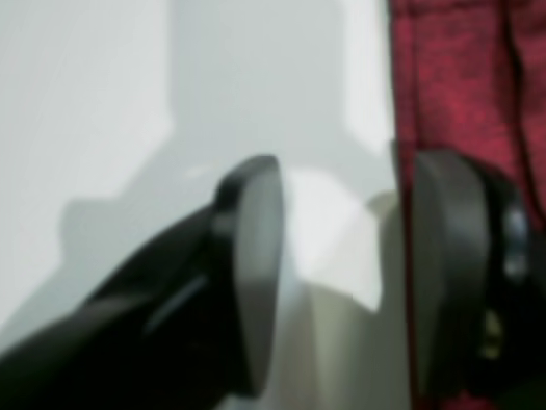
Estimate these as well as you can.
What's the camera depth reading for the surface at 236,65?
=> 11.5 centimetres, roughly.
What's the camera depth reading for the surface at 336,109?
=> 11.1 centimetres, roughly.
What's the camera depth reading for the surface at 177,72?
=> 11.7 centimetres, roughly.
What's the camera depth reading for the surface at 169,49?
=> 11.8 centimetres, roughly.
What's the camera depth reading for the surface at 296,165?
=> 11.2 centimetres, roughly.
